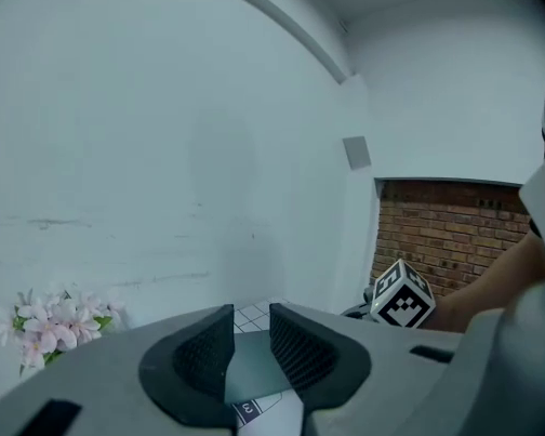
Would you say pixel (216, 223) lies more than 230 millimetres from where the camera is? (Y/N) Y.
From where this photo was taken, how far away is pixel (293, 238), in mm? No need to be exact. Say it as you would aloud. Seven hundred twenty-four millimetres.
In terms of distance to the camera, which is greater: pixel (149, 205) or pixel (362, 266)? Pixel (362, 266).
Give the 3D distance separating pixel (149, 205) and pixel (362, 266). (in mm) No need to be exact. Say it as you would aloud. One thousand two hundred forty-three millimetres.
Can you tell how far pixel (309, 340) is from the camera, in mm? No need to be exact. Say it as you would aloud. Sixty-two millimetres.
